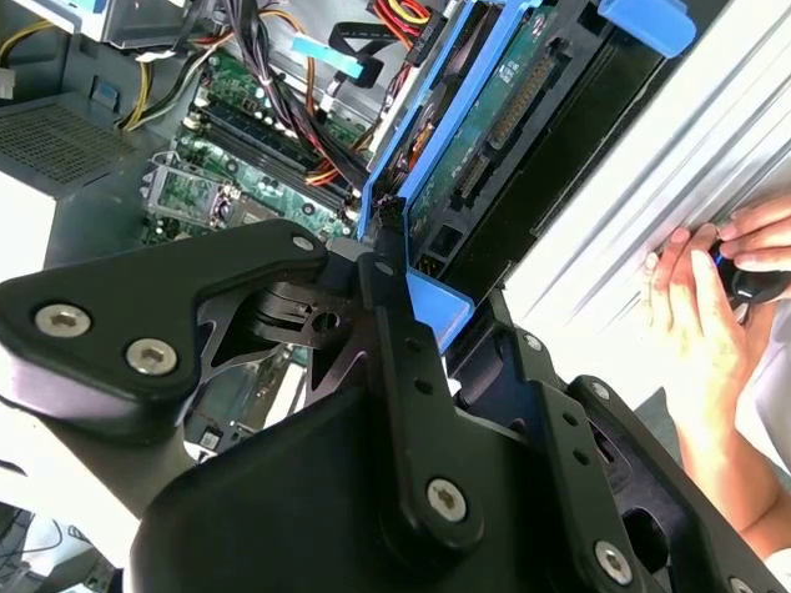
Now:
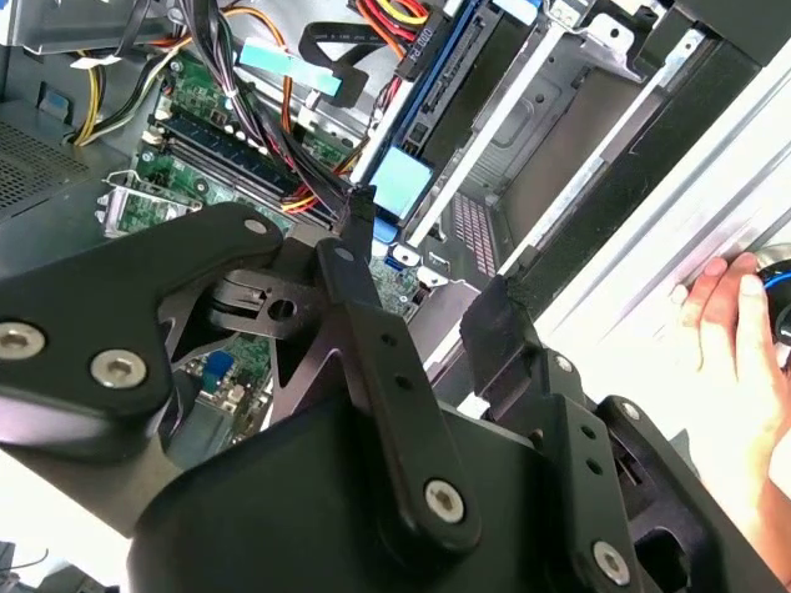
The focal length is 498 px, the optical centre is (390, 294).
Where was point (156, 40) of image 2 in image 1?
[199, 38]
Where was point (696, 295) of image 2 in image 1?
[665, 261]
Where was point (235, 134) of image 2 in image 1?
[263, 119]
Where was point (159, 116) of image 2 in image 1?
[199, 104]
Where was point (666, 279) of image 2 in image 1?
[641, 247]
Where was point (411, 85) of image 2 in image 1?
[417, 71]
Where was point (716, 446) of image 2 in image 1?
[687, 397]
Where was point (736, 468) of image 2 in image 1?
[705, 418]
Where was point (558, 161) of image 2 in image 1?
hidden
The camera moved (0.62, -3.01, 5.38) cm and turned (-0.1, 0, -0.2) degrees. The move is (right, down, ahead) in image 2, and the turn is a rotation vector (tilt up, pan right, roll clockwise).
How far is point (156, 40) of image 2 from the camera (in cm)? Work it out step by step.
Match in image 1: (199, 38)
Lens distortion: small
Corrected for the turn = (199, 38) rotated by (0.1, 0, 0.2) degrees = (200, 36)
Shift in x = 200 - 156 = 44 px
Pixels from centre = 200 - 390 = -190 px
Depth = (focal length * move right - pixels from centre * move ahead) / shift = (498 * 0.62 - (-190) * 5.38) / 44 = (308.76 - (-1022.2)) / 44 = 1330.96 / 44 = 30.2 cm
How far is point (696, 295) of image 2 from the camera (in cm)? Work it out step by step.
Match in image 1: (665, 261)
Lens distortion: small
Corrected for the turn = (665, 261) rotated by (0.1, 0, 0.2) degrees = (665, 261)
Shift in y = 261 - 295 = -34 px
Pixels from centre = 261 - 294 = -33 px
Depth = (focal length * move down - pixels from centre * move ahead) / shift = (498 * (-3.01) - (-33) * 5.38) / (-34) = (-1498.98 - (-177.54)) / (-34) = -1321.44 / (-34) = 38.9 cm
